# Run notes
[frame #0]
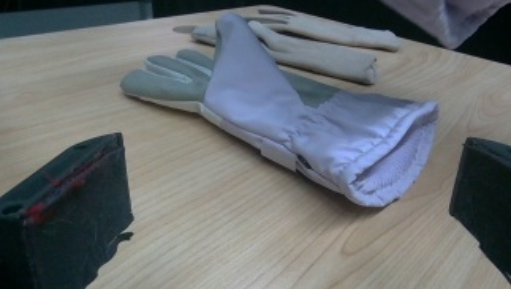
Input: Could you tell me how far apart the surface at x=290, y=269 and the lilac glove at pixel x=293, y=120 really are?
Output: roughly 96mm
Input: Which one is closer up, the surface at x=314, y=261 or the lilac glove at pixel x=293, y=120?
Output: The surface at x=314, y=261, it seems.
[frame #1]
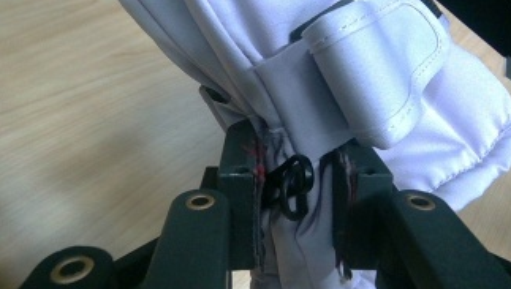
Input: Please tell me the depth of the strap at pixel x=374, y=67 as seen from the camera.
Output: Roughly 77mm.
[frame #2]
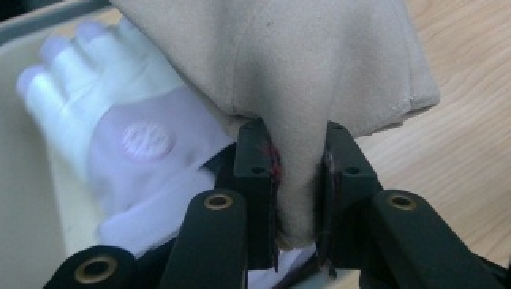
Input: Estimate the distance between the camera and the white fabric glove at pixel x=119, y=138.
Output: 215mm or so.
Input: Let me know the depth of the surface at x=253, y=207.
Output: Its depth is about 77mm.
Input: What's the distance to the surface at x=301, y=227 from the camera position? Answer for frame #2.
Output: Estimated at 90mm.
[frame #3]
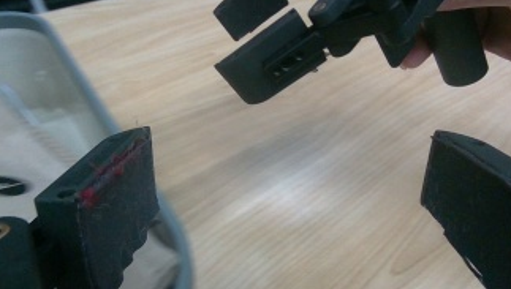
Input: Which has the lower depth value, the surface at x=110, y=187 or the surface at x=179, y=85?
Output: the surface at x=110, y=187
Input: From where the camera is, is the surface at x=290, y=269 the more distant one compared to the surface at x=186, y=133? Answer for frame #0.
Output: No.
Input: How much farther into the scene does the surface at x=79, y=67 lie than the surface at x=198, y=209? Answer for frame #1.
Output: It's 184mm deeper.
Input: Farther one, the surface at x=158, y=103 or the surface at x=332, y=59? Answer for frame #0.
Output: That would be the surface at x=332, y=59.
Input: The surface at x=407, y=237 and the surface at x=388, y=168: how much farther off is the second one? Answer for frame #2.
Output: The surface at x=388, y=168 sits 204mm further back.
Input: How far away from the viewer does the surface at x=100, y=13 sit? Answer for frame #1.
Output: The surface at x=100, y=13 sits about 284mm away.
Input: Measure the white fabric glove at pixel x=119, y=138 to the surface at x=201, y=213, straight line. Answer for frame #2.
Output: Estimated: 166mm.
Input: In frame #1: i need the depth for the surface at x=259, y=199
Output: Looks like 86mm.
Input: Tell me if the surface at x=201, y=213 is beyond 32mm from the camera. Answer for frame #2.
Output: Yes.
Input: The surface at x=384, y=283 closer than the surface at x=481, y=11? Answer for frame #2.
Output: Yes.
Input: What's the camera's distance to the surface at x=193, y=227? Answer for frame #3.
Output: About 243mm from the camera.
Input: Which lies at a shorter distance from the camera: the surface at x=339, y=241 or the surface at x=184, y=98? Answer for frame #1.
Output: The surface at x=339, y=241, by the look of it.
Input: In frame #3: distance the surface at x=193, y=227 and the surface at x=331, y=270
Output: It comes to 98mm.
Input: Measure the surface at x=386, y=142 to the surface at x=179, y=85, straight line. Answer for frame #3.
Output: Approximately 209mm.
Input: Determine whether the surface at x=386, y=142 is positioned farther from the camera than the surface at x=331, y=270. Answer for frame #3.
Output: Yes.
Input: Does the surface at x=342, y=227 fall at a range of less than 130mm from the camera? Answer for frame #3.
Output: No.
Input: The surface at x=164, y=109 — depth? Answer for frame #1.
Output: Looks like 258mm.
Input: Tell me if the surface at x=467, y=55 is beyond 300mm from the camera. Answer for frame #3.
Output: No.
